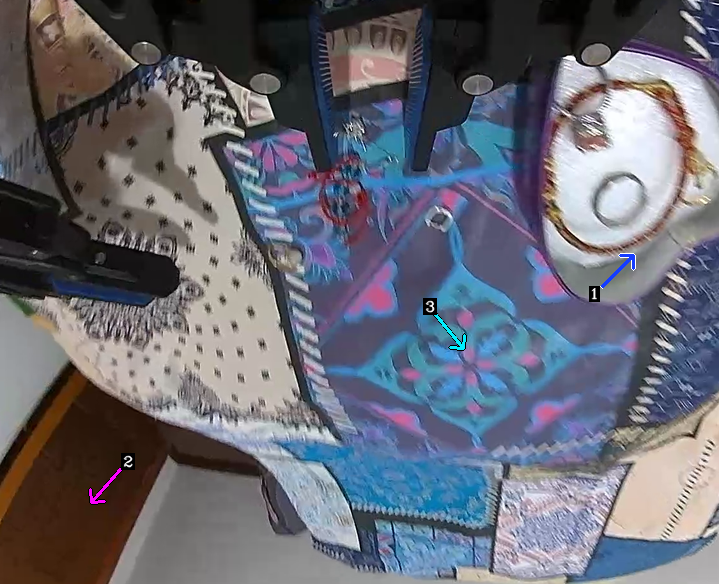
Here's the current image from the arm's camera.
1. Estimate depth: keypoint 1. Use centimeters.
12.4 cm
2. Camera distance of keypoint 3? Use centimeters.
19.5 cm
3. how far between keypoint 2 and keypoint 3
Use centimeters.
203.7 cm
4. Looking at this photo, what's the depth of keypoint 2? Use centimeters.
135.6 cm
